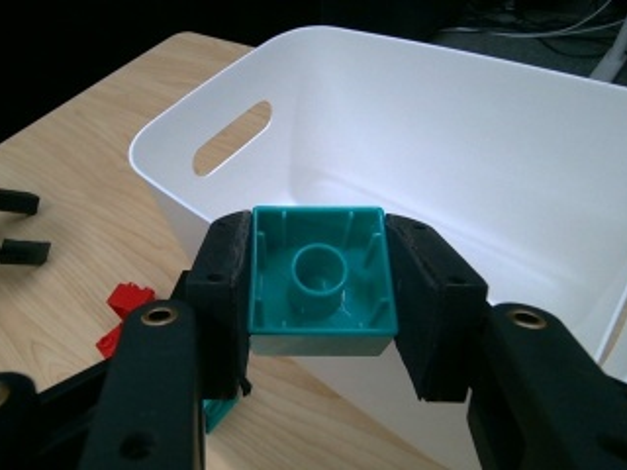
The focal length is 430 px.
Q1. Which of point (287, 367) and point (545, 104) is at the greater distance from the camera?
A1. Point (287, 367)

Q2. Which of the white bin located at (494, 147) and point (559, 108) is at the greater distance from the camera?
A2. The white bin located at (494, 147)

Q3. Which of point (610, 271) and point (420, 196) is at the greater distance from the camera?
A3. Point (420, 196)

